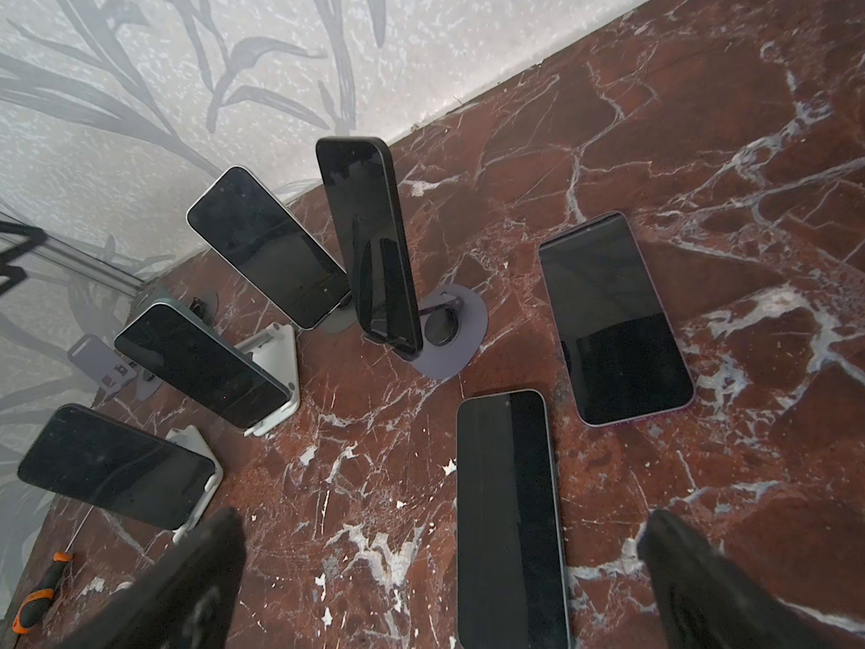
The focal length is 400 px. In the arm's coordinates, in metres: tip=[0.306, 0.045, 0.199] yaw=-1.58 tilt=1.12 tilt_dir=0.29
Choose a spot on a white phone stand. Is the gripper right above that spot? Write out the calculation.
White phone stand: pixel (269, 346)
Going straight down, the gripper lands at: (614, 555)
Gap right in the image ≈ -0.342 m
Gap up in the image ≈ 0.201 m
Image right, in the arm's axes = (cos(yaw), sin(yaw)) = (cos(-1.58), sin(-1.58)) = (-0.009, -1.000)
Image up, in the arm's axes = (-sin(yaw), cos(yaw)) = (1.000, -0.009)
Move = gap right * image right + gap up * image up = -0.342 * (-0.009, -1.000) + 0.201 * (1.000, -0.009) = (0.204, 0.340) m
New position = tip + move = (0.306, 0.045) + (0.204, 0.340) = (0.510, 0.385) m
Length of the move = sqrt(0.204^2 + 0.340^2) = 0.397 m
Lined up (within 0.02 m)? 0.397 >= 0.02, so no
